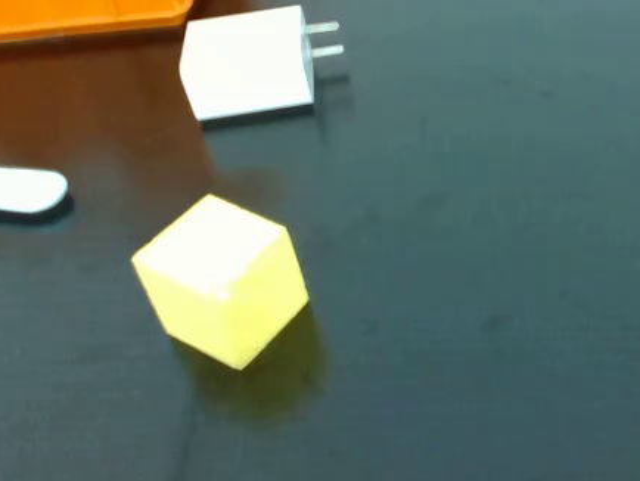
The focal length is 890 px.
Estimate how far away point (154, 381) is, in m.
0.291
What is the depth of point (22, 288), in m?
0.330
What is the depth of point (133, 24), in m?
0.459
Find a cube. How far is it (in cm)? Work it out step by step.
Position in the image: (220, 272)
Opposite edges: (170, 224), (278, 332)
Span in pixels = sqrt((278 - 170)^2 + (332 - 224)^2) = 153 px
Actual span ≈ 5.0 cm
Depth = focal length * actual span / span in pixels = 890 * 5.0 / 153 = 29.1 cm
